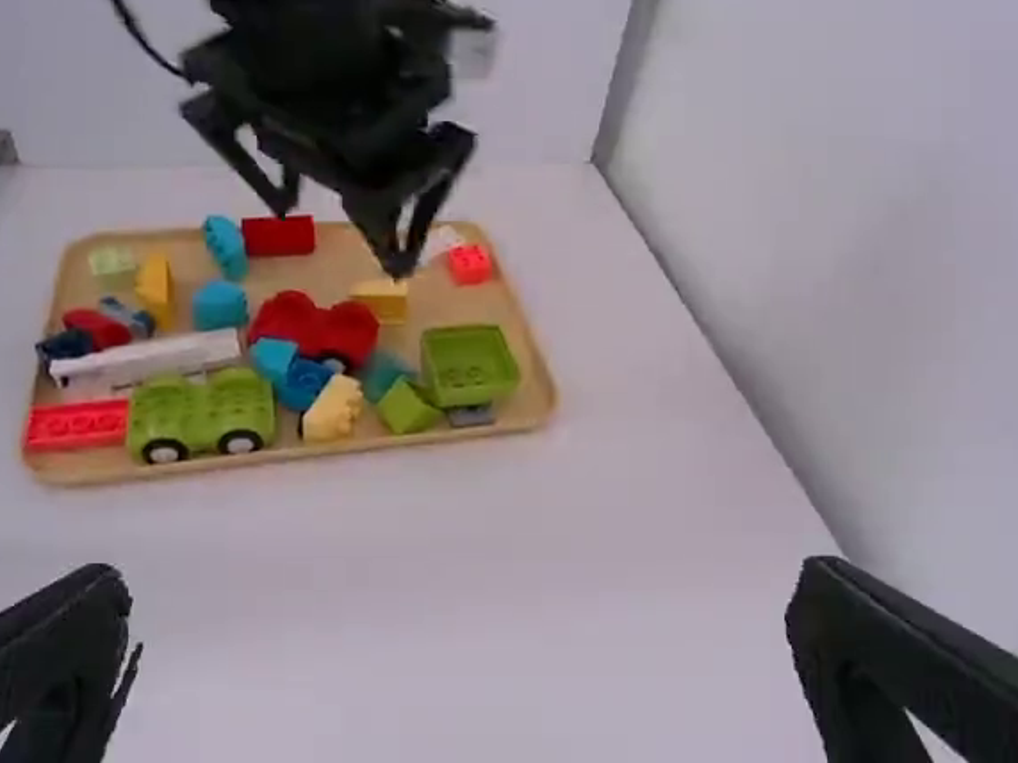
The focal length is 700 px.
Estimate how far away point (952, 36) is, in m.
0.418
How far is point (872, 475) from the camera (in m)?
0.492
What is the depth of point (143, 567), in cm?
41.9
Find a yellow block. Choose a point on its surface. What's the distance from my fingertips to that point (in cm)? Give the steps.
Where the fingertips would meet: at (463, 600), depth ≈ 9.5 cm
Yellow block: at (330, 412), depth ≈ 48.6 cm
Forward = object depth - fingertip depth = 48.6 - 9.5 = 39.1 cm
Right of the fingertips ≈ -8.9 cm
Down from the fingertips ≈ 1.3 cm
Distance = sqrt(forward^2 + right^2 + down^2) = sqrt(39.1^2 + (-8.9)^2 + 1.3^2) = 40.1 cm
